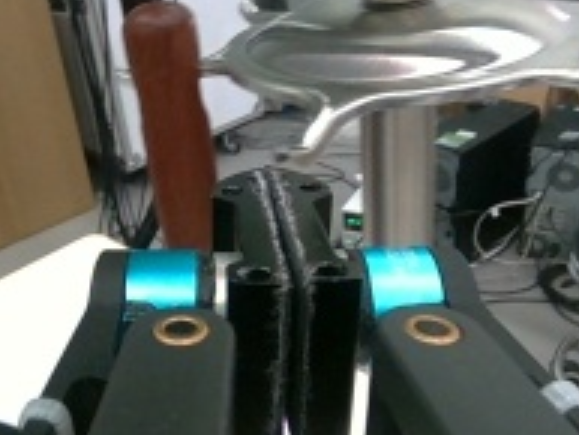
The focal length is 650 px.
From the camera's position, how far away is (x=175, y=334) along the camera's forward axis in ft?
0.225

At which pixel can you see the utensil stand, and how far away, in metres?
(400, 34), 0.147 metres

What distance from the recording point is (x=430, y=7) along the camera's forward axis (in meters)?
0.154

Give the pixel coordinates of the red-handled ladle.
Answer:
[172, 112]

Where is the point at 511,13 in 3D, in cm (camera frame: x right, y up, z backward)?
(4.8, 4.5, -14.9)

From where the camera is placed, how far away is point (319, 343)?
86 mm

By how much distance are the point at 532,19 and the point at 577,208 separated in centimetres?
179.1

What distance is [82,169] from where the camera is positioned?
93.04 inches

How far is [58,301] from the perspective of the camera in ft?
2.503

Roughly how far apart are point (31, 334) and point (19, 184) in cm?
164.3

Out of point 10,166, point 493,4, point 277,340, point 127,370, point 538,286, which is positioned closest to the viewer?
point 127,370

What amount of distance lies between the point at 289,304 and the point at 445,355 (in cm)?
2.3

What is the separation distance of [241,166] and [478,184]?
3.595ft

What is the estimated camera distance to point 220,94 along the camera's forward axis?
9.146ft

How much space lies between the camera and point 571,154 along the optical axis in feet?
5.797

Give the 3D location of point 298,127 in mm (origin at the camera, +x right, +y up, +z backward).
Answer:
(29, 409, -2984)

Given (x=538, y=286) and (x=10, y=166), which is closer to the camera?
(x=538, y=286)

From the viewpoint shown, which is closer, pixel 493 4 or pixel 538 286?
pixel 493 4

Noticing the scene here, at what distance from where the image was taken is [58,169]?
7.502 ft
